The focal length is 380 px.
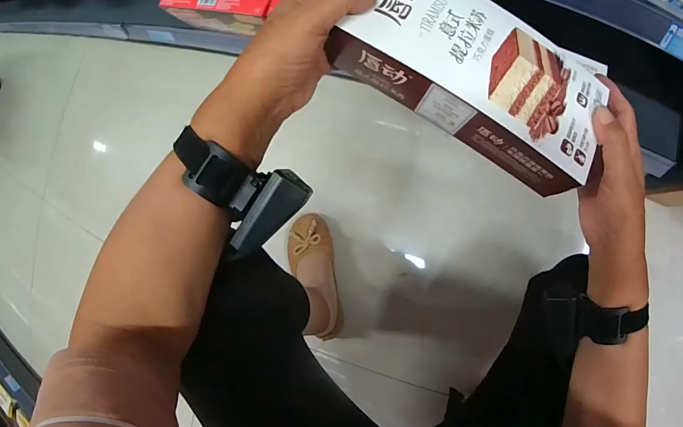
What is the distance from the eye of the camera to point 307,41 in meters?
0.24

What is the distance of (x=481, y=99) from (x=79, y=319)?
346mm

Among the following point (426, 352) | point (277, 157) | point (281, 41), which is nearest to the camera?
point (281, 41)

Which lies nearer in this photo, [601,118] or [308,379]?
[601,118]

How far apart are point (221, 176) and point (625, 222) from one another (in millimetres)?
316

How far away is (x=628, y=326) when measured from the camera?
258mm

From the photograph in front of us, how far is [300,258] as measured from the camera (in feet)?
2.41

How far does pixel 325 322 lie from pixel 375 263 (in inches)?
6.12

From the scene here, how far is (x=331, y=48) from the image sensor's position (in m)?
0.31

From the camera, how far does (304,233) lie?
0.75 metres

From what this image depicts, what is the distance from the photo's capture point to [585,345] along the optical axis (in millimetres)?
297

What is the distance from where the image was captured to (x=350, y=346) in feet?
2.50

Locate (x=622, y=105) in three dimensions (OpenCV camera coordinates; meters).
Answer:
(0.256, -0.094, 0.267)

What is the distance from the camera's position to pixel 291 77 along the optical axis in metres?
0.25

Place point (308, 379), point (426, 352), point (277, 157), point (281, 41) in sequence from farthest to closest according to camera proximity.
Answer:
point (277, 157) → point (426, 352) → point (308, 379) → point (281, 41)

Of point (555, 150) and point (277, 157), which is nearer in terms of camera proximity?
point (555, 150)

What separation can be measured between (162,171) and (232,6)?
38.5 centimetres

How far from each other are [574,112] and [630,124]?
0.07m

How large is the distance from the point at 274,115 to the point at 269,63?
0.141 feet

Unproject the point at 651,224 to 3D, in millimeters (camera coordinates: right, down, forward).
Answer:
(617, 32, 576)

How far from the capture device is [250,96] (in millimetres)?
244

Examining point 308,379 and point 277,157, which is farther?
point 277,157

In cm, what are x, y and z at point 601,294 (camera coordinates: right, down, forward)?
(23.2, 7.6, 28.0)
